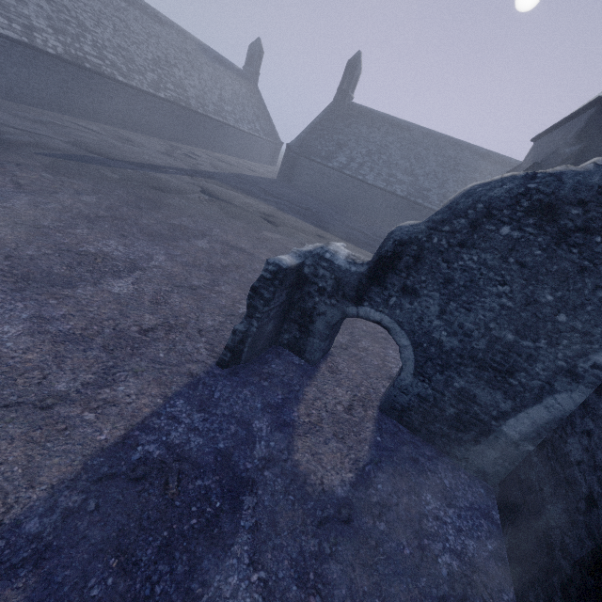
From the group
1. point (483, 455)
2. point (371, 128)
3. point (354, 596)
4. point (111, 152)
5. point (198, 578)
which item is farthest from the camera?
point (371, 128)

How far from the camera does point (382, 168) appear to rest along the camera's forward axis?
1048 inches

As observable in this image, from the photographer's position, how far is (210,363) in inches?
175

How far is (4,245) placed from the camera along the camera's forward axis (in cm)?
513

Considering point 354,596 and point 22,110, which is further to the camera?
point 22,110

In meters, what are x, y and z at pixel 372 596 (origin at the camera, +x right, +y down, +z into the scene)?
(0.64, 2.63, 2.68)

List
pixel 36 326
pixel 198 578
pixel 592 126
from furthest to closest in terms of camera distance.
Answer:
pixel 592 126, pixel 36 326, pixel 198 578

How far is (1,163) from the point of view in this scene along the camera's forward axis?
8.23 metres

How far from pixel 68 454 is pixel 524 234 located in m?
5.30

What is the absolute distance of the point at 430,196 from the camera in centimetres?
2519

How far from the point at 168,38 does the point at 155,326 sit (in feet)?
111

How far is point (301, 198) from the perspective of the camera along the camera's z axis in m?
23.4

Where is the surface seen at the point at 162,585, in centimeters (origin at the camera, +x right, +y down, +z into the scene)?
(-104, 214, 227)

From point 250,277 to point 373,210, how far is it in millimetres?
21865

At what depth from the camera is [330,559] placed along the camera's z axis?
2812 millimetres

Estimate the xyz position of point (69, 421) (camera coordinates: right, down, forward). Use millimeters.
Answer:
(-2343, 1221, 3041)

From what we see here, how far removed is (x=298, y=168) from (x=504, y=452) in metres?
28.3

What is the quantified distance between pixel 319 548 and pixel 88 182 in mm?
11265

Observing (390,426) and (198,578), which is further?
(390,426)

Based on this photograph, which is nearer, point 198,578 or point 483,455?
point 198,578

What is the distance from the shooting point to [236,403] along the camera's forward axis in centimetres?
400

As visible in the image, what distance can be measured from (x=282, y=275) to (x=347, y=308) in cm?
119

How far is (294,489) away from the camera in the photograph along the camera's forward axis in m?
3.27
